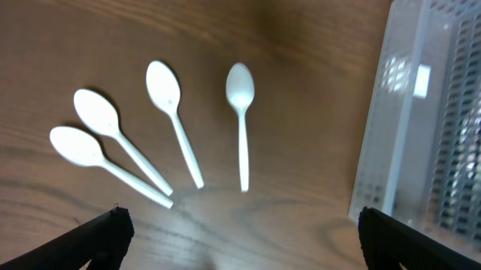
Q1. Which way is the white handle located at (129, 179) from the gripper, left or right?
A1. Left, judging by the image.

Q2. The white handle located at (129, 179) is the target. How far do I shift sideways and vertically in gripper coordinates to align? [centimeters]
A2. Move the gripper 14.3 centimeters left and 11.4 centimeters down.

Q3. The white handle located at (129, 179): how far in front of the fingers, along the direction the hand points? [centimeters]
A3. Estimated 18.1 centimeters.

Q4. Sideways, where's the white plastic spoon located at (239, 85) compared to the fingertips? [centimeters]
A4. Something like 0.4 centimeters left.

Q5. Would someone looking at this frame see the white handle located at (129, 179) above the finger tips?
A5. Yes.

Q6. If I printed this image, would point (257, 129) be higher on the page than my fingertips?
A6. Yes.

